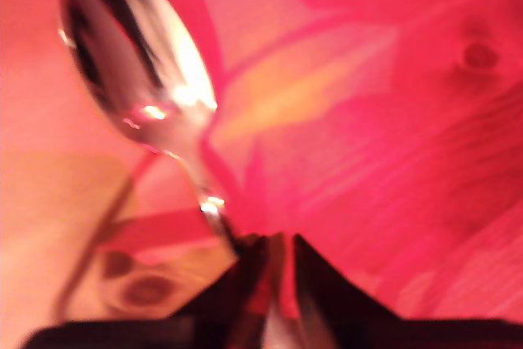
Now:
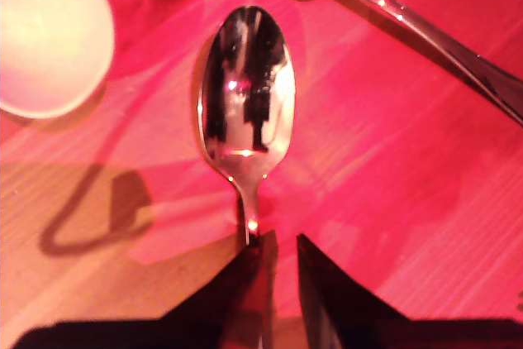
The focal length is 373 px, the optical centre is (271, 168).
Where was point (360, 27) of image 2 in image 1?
out of view
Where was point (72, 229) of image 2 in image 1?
[327, 37]
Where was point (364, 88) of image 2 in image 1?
out of view
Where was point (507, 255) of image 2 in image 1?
out of view
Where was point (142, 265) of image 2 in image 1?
[375, 88]
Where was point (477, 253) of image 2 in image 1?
out of view
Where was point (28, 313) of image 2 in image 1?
[276, 105]
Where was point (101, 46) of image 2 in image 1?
out of view
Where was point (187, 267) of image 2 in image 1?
[411, 101]
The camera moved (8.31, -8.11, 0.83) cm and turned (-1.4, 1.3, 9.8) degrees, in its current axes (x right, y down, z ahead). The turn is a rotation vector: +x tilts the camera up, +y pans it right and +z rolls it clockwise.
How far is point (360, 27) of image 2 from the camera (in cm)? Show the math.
In image 1: out of view, so can't triangulate
Depth by eye ~ 16.4 cm
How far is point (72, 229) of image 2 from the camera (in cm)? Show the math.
In image 1: (327, 37)
Lens distortion: small
With the camera's turn undone = (327, 37) rotated by (1.4, -1.3, -9.8) degrees = (295, 20)
Disparity in x = 295 - 72 = 223 px
Pixels from centre = 295 - 271 = 24 px
Depth = (focal length * move right - pixels from centre * move ahead) / disparity = (373 * 8.31 - 24 * 0.83) / 223 = (3099.63 - 19.92) / 223 = 3079.71 / 223 = 13.8 cm
